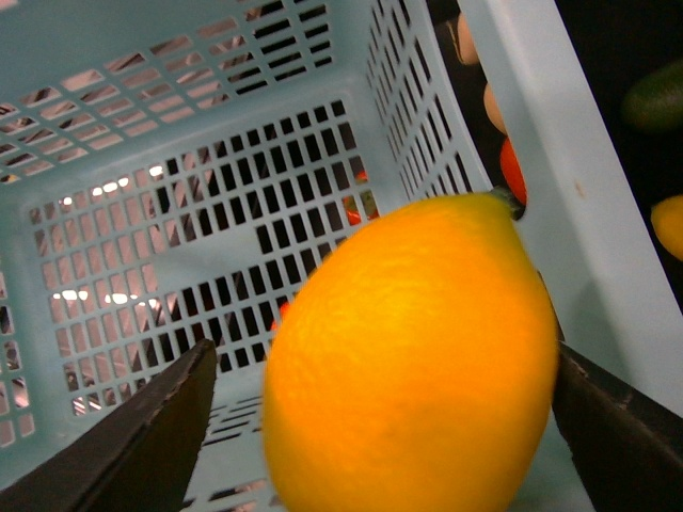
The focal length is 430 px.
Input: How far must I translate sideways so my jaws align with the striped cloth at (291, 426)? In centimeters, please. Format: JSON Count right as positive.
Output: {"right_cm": null}
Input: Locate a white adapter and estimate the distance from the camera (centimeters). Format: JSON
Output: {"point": null, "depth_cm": null}
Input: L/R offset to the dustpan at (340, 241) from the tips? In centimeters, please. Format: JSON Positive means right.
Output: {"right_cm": null}
